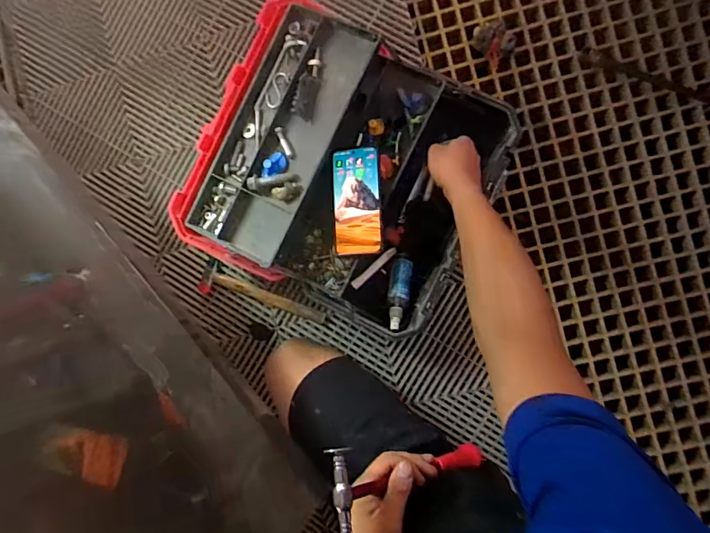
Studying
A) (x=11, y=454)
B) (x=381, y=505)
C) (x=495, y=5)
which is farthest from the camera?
(x=495, y=5)

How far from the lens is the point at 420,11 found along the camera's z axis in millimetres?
886

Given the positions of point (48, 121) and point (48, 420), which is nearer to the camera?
point (48, 420)

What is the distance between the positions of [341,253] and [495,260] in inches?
10.51

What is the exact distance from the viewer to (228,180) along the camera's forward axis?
688 millimetres

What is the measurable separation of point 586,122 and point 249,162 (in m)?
0.612

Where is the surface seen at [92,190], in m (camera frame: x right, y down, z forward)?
(-0.527, -0.153, 0.910)

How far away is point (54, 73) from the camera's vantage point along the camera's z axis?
938 mm

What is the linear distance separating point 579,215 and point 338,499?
26.01 inches

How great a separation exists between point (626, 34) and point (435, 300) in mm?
599

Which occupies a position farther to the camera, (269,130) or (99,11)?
(99,11)

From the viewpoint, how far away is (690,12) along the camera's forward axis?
0.818 m

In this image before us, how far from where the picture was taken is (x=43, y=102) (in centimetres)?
94.3

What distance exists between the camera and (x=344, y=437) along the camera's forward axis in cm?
62.3

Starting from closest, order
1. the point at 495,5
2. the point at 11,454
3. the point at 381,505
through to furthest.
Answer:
1. the point at 381,505
2. the point at 11,454
3. the point at 495,5

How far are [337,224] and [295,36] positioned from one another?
0.292 m

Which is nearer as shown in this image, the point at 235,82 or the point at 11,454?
the point at 11,454

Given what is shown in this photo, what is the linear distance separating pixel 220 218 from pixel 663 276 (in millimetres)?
789

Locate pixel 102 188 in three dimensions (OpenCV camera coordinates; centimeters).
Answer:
(-50.8, -15.8, 91.2)

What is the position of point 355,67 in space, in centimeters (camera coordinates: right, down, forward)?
(0.1, -28.9, 65.8)

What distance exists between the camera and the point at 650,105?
829mm

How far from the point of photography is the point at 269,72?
687 millimetres

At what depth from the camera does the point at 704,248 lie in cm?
82.8
